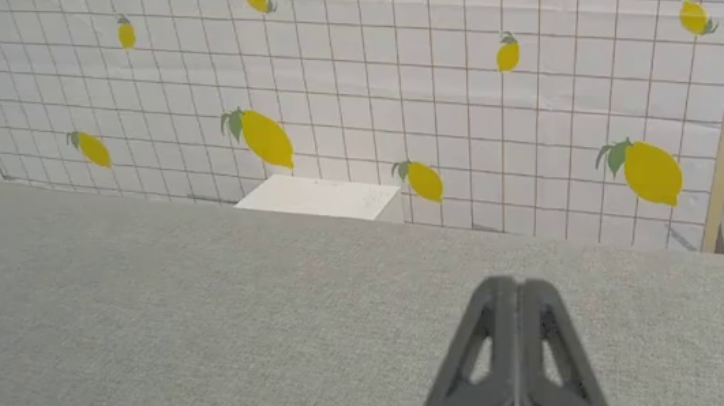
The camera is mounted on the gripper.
**what is distance between the point at 376,42 and the point at 565,44
I need it in cm. Use a full sentence.**
The direct distance between the point at 376,42 and the point at 565,44 works out to 26.0 cm.

**Please compute the straight-line distance between the point at 522,101 and the point at 481,44. I need it in cm. Use a full sentence.**
As the crow flies, the point at 522,101 to the point at 481,44 is 9.3 cm.

**which is nearer, the point at 685,323 or the point at 565,44
Use a full sentence.**
Looking at the point at 685,323 and the point at 565,44, the camera sits closer to the point at 685,323.

**How much distance separates the camera from the point at 481,44 (cm)? Use a full sentence.**
In camera coordinates, the point at 481,44 has a depth of 89.0 cm.

**Tell me whether the point at 60,23 is closer to the camera than the point at 522,101.**
No.

**How far are the point at 592,206 and the point at 685,323 from each other (cm)? Use a full sentence.**
Between the point at 592,206 and the point at 685,323, the distance is 59.9 cm.

**Say whether the point at 592,206 is located less than 60 cm from the camera that shot this.**
No.

**how far away is the point at 376,42 from the camera in this shot
I need it in cm. Use a full sentence.**
The distance from the camera to the point at 376,42 comes out to 95.3 cm.

